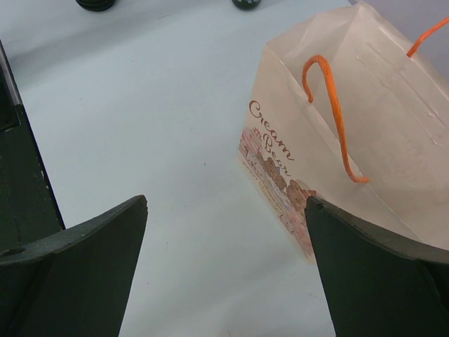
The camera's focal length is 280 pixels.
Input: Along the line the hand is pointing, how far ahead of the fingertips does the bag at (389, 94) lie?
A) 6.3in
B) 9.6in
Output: A) 6.3in
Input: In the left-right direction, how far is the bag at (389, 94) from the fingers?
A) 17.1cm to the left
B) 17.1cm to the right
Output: B) 17.1cm to the right
